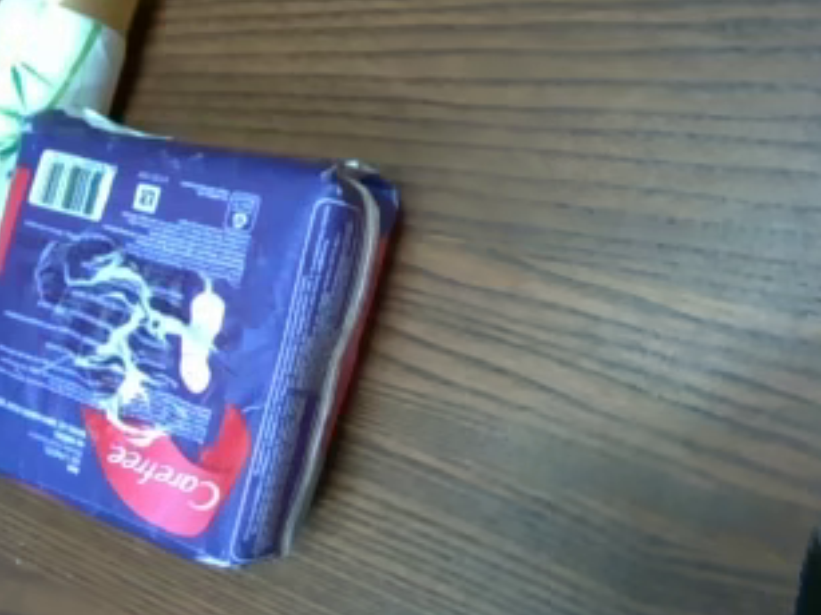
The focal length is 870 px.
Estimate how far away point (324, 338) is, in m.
0.258
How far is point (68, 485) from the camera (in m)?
0.272
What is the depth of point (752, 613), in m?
0.245
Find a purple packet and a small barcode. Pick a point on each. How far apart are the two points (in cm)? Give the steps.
Purple packet: pixel (185, 255), depth: about 26.3 cm
Small barcode: pixel (73, 183), depth: about 28.2 cm
Gap across the image: about 4.7 cm
Depth gap = 28.2 - 26.3 = 1.9 cm
Straight-line distance = sqrt(gap across the image^2 + depth gap^2) = sqrt(4.7^2 + 1.9^2) = 5.1 cm
